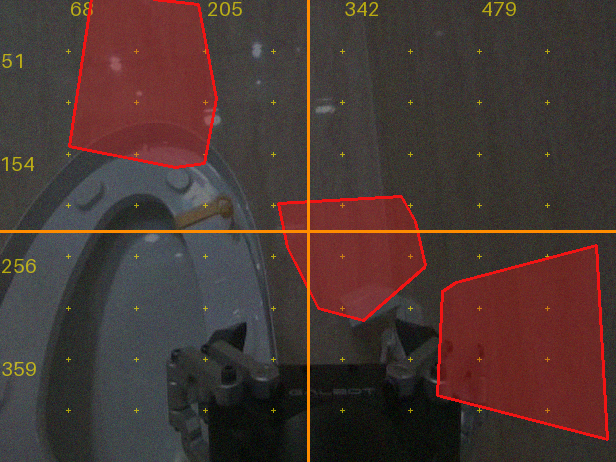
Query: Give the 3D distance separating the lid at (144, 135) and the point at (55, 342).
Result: around 26.7 cm
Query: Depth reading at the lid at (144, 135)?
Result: around 52.5 cm
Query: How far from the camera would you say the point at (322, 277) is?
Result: around 73.1 cm
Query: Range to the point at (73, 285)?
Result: around 42.7 cm
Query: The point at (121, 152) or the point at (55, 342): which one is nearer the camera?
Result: the point at (55, 342)
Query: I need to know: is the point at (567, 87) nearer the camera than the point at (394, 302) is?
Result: yep
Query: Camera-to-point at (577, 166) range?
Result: around 29.5 cm
